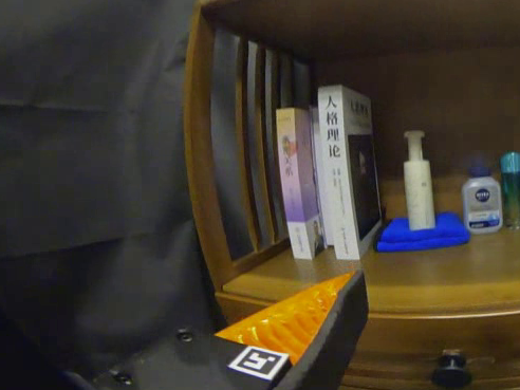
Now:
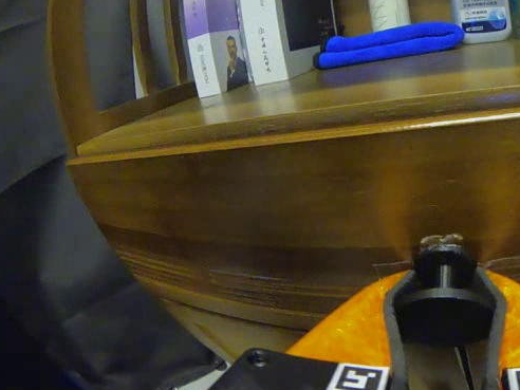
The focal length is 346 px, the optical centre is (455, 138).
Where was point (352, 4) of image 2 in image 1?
[390, 187]
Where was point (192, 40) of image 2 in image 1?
[292, 222]
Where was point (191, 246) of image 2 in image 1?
hidden
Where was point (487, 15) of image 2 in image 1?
[486, 216]
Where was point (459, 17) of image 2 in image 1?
[467, 218]
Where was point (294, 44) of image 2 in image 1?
[361, 234]
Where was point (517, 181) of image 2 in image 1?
[483, 339]
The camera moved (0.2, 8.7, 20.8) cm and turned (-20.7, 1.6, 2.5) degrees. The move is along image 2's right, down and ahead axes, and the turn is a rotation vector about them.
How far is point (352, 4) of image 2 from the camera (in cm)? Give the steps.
In image 1: (390, 187)
Lens distortion: too large to triangulate
Depth by eye ~ 43.0 cm
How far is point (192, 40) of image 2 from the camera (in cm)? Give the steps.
In image 1: (292, 222)
Lens distortion: too large to triangulate
Depth by eye ~ 23.7 cm
